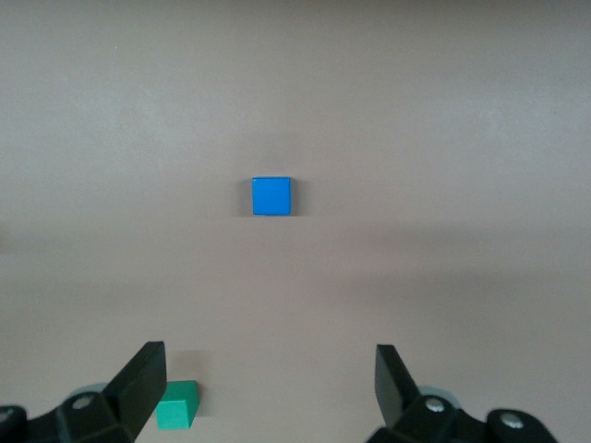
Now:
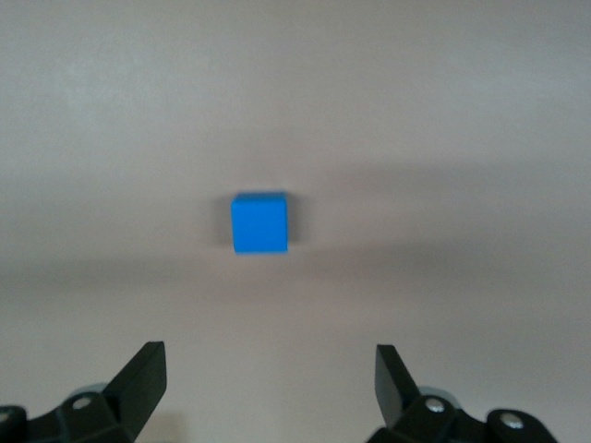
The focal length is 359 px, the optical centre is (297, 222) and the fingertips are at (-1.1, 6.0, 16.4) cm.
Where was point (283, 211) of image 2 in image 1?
[287, 186]
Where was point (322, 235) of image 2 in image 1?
[317, 209]
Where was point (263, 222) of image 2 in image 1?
[274, 193]
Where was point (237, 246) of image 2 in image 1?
[256, 209]
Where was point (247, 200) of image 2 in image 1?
[263, 178]
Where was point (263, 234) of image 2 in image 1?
[274, 201]
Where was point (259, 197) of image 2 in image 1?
[271, 178]
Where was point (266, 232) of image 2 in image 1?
[276, 200]
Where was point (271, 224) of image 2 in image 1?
[280, 194]
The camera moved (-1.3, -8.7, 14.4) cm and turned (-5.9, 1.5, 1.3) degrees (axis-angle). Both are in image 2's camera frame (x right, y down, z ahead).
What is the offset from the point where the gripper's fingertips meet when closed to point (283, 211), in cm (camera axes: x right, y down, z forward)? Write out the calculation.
Match in image 1: (287, 186)
Lens distortion: small
Corrected for the turn = (287, 186) rotated by (5.9, -1.5, -1.3) degrees = (276, 148)
Disparity in y = 148 - 211 = -63 px
Pixels from centre = 148 - 222 = -74 px
Depth = (focal length × move down - pixels from centre × move ahead) / disparity = (359 × (-8.7) - (-74) × 14.4) / (-63) = (-3123.3 - (-1065.6)) / (-63) = -2057.7 / (-63) = 32.7 cm
Right of the camera = (x - centre x) × depth / focal length = (283 - 297) × 32.7 / 359 = -1.3 cm
Down from the camera = (y - centre y) × depth / focal length = (211 - 222) × 32.7 / 359 = -1.0 cm
From the fingertips = (right, down, depth) - fingertips = (-1.3, -1.0, 32.7) - (-1.1, 6.0, 16.4) = (-0.2, -7.0, 16.3) cm
Between the fingers? no
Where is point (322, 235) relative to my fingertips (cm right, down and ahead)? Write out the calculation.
Match in image 1: (317, 209)
Lens distortion: small
Corrected for the turn = (317, 209) rotated by (5.9, -1.5, -1.3) degrees = (307, 171)
Disparity in y = 171 - 235 = -64 px
Pixels from centre = 171 - 222 = -51 px
Depth = (focal length × move down - pixels from centre × move ahead) / disparity = (359 × (-8.7) - (-51) × 14.4) / (-64) = (-3123.3 - (-734.4)) / (-64) = -2388.9 / (-64) = 37.3 cm
Right of the camera = (x - centre x) × depth / focal length = (322 - 297) × 37.3 / 359 = 2.6 cm
Down from the camera = (y - centre y) × depth / focal length = (235 - 222) × 37.3 / 359 = 1.4 cm
From the fingertips = (right, down, depth) - fingertips = (2.6, 1.4, 37.3) - (-1.1, 6.0, 16.4) = (3.7, -4.6, 20.9) cm
Between the fingers? no
